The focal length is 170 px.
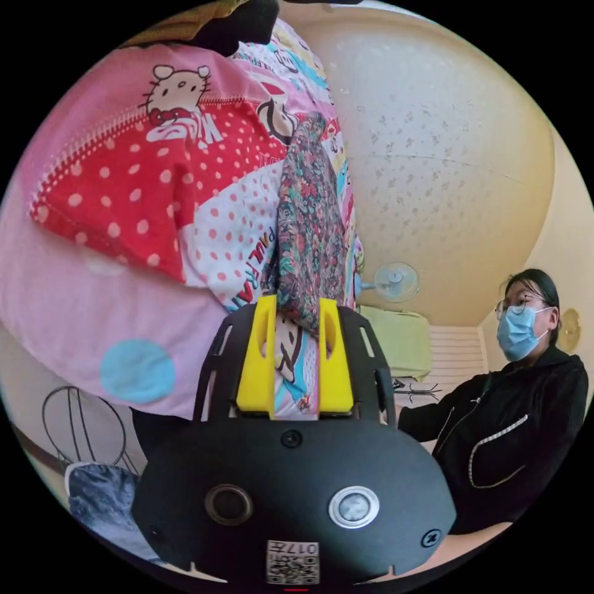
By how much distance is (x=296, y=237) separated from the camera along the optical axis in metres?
0.253

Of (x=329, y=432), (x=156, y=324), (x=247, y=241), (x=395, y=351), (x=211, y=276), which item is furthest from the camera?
(x=395, y=351)

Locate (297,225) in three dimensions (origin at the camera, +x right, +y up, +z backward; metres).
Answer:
(-0.005, 0.125, -0.263)

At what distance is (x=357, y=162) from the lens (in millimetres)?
1007

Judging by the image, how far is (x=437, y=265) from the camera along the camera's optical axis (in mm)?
1511

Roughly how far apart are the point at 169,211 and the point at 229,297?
9.6cm

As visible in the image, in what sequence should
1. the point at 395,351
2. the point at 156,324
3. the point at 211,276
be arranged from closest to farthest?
the point at 156,324, the point at 211,276, the point at 395,351

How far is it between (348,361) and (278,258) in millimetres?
212

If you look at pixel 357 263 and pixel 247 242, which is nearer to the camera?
pixel 247 242

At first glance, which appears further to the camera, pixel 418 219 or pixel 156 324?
pixel 418 219

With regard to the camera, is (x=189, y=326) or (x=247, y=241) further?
(x=247, y=241)

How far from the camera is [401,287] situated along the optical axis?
53.24 inches

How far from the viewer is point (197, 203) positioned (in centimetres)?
12.2

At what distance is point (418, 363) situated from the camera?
1.842 meters

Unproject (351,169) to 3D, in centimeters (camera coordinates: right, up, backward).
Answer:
(38.3, 101.5, -106.7)

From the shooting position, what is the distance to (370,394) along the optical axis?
6.5 cm

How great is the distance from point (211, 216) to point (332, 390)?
0.550ft

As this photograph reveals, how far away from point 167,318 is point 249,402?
0.343ft

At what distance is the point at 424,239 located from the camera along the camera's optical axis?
53.36 inches

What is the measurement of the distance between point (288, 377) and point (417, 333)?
2402mm

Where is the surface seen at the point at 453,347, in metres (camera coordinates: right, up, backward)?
(2.378, -0.676, -2.040)

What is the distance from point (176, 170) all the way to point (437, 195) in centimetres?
169.7

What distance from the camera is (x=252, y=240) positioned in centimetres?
20.5
